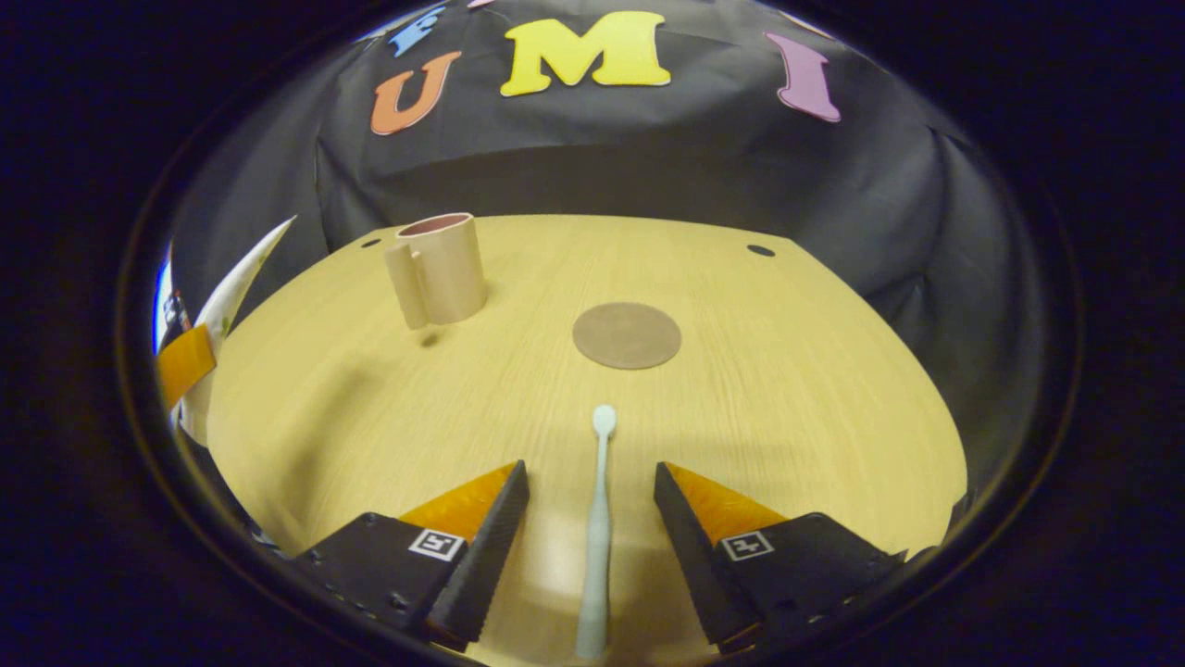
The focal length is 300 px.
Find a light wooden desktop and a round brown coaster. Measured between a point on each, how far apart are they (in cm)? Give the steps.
Light wooden desktop: pixel (787, 389), depth ≈ 19.2 cm
Round brown coaster: pixel (626, 335), depth ≈ 24.4 cm
Difference across the image ≈ 13.1 cm
Depth difference = 24.4 - 19.2 = 5.2 cm
Straight-line distance = √(difference across the image² + depth difference²) = √(13.1² + 5.2²) = 14.1 cm
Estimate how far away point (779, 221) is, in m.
0.512
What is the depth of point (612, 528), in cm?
12.0
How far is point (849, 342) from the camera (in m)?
0.240
